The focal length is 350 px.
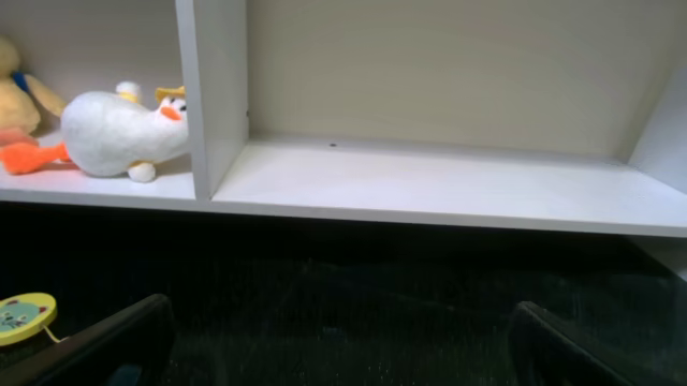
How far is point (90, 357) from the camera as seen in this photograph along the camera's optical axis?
2.62 inches

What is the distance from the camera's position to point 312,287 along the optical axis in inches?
14.79

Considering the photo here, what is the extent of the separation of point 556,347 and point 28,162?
1.392 ft

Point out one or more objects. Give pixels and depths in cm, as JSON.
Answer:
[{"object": "white shelf", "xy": [429, 182], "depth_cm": 40.0}, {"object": "white plush duck", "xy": [119, 133], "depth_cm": 31.2}]

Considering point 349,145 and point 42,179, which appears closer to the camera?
point 42,179

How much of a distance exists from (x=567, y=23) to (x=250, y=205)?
461 millimetres

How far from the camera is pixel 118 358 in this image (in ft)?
0.241

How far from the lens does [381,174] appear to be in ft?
1.338

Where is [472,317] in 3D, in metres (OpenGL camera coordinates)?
(0.133, -0.123, -0.354)

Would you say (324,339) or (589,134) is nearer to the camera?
(324,339)

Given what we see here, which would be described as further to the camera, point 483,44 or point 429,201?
point 483,44

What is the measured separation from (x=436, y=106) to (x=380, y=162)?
0.440ft

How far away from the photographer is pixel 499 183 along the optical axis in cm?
41.3

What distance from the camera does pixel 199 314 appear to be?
0.330m

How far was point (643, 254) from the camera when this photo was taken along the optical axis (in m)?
0.483

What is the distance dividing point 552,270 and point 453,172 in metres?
0.175

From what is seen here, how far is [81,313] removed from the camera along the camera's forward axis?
1.031 feet

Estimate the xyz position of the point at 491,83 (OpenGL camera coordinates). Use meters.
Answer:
(0.207, 0.157, -0.485)
